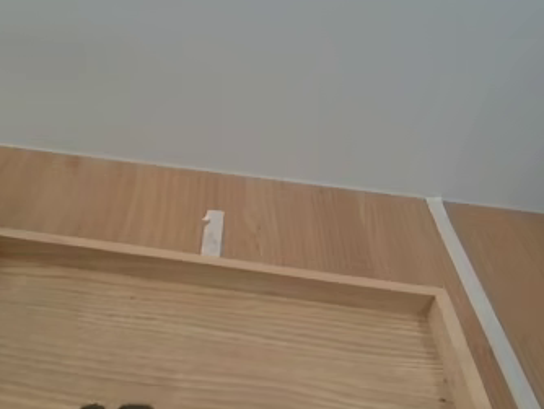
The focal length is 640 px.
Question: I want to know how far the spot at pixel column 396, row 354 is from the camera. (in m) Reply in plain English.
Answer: Depth: 0.328 meters.

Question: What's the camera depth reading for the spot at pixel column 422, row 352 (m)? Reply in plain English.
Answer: I'd estimate 0.331 meters.

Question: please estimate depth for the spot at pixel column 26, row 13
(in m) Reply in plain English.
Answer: 0.429 meters or so.

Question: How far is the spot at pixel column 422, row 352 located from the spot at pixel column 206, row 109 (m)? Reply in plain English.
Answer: 0.235 meters

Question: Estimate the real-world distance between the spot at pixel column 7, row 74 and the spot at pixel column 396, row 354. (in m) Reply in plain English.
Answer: 0.331 meters

